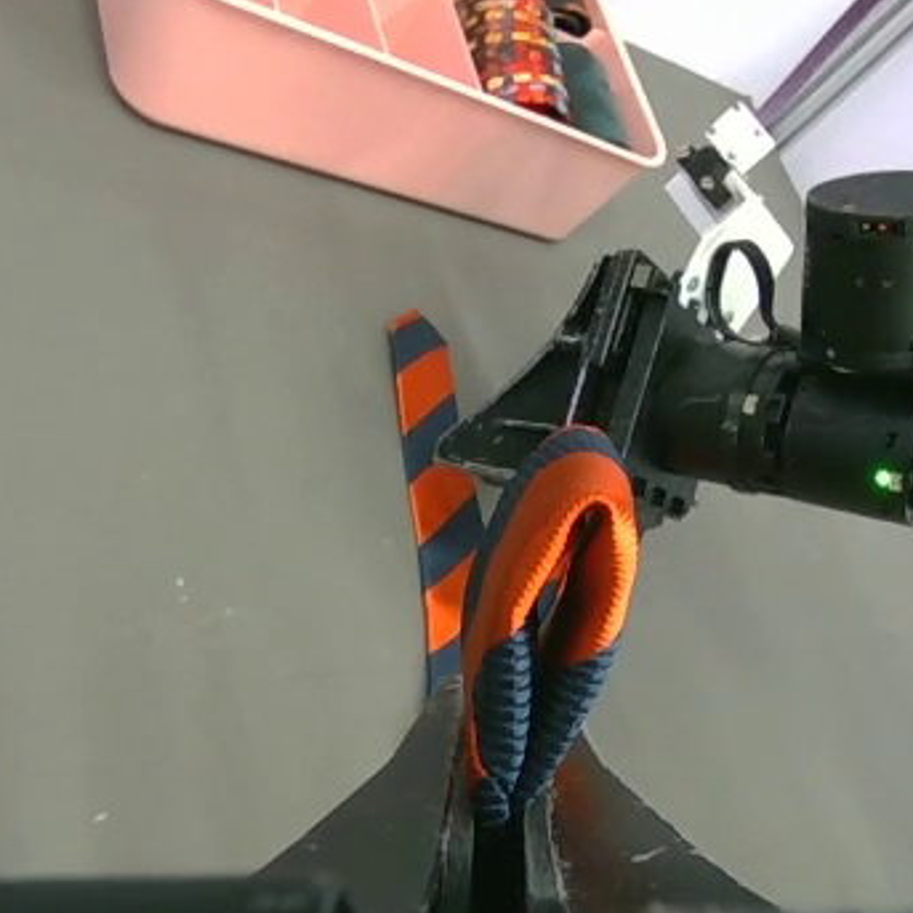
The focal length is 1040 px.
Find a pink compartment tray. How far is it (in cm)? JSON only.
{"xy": [288, 43], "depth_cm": 45.1}
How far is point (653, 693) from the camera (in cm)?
51.8
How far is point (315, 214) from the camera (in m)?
0.53
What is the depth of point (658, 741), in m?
0.51
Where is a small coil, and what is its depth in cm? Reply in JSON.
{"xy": [509, 19], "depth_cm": 54.9}
